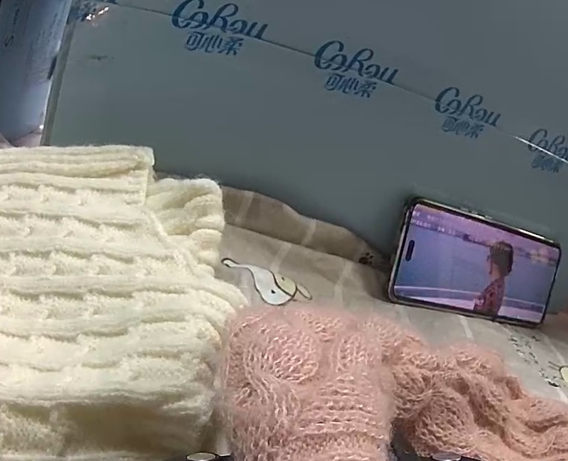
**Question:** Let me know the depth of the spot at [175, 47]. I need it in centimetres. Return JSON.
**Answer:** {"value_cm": 28.4}

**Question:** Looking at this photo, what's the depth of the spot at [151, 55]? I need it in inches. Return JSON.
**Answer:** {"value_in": 11.1}

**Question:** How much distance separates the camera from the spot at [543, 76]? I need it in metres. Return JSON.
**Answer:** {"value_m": 0.337}

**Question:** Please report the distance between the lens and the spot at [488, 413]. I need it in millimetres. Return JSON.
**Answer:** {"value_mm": 154}

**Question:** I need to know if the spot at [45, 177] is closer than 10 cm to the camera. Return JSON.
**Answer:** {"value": false}

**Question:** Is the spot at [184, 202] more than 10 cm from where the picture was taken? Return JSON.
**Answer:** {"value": true}

